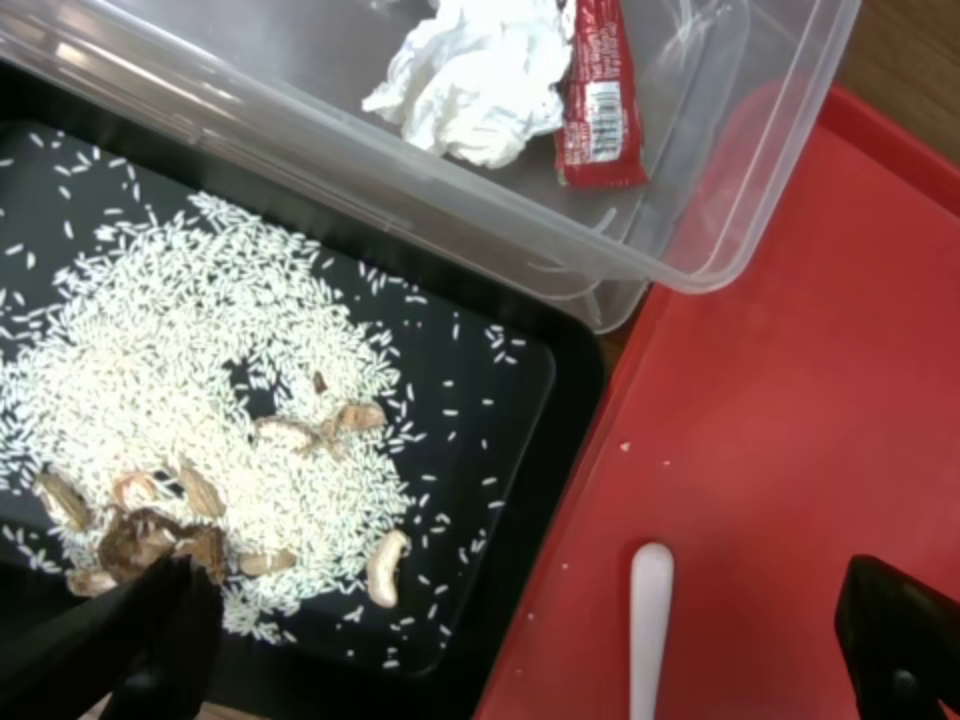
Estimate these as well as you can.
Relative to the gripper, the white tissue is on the left.
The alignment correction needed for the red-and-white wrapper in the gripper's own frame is 3.1 cm right and 3.8 cm up.
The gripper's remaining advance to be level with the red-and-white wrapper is 22.4 cm.
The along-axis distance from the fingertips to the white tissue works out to 21.0 cm.
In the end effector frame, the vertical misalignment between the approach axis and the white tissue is 5.5 cm up.
